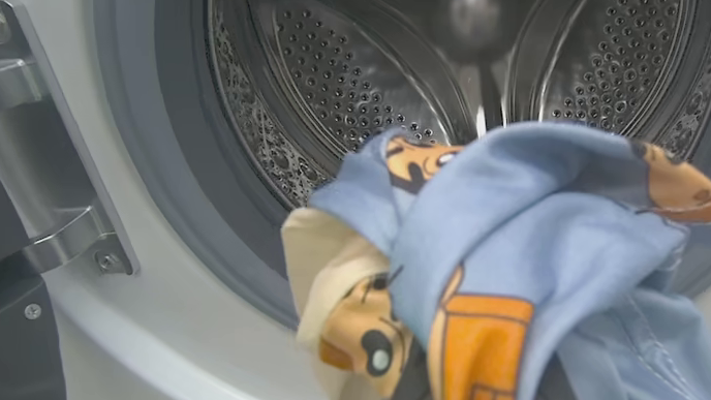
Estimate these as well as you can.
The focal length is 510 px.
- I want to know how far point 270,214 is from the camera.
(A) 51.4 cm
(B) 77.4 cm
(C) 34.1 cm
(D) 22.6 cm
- (C)
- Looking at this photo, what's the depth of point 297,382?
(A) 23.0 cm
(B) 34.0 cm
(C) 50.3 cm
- (B)
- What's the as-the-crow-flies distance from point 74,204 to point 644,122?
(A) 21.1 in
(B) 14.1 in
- (A)
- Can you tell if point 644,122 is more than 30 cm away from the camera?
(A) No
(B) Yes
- (B)
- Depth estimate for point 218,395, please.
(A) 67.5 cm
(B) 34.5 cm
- (B)
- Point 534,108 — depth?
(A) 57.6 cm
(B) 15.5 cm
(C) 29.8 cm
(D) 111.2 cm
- (A)
